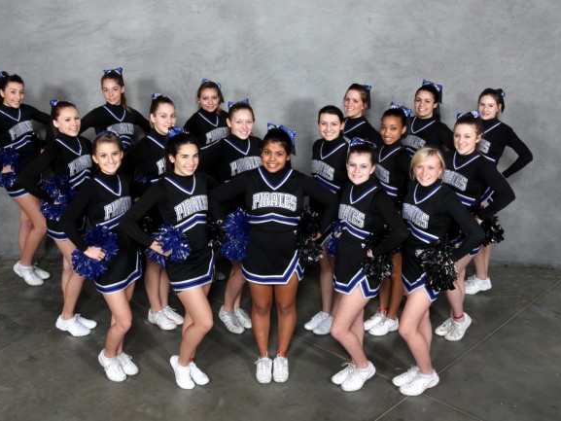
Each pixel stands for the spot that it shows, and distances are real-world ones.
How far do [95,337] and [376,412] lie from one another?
78.5 inches

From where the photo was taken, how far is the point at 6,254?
5574mm

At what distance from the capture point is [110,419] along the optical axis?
3.26 meters

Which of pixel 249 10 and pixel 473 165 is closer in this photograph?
pixel 473 165

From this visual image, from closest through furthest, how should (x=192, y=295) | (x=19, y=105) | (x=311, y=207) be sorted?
(x=192, y=295), (x=311, y=207), (x=19, y=105)

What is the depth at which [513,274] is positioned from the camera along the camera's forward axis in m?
5.29

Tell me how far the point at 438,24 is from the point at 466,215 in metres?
2.38

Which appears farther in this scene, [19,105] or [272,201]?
[19,105]

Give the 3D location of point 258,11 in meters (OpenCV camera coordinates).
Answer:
(-0.19, -1.71, 5.14)

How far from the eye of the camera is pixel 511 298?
190 inches

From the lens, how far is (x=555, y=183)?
524cm

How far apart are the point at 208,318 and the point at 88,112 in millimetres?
2504

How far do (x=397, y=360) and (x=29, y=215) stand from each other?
304cm

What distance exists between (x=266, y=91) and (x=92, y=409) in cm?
308

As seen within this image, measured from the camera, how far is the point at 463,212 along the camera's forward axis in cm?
328

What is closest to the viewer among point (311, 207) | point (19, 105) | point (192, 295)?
point (192, 295)

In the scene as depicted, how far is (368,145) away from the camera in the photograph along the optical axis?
11.1 feet

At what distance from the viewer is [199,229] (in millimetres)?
3439

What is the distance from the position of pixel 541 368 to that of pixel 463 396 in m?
0.66

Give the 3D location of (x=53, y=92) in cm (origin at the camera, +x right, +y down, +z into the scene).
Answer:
(-199, -103, 524)

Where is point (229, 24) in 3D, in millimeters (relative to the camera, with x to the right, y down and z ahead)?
(-437, -1603, 5174)

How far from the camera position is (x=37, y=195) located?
4.00 m

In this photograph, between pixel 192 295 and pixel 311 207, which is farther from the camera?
pixel 311 207
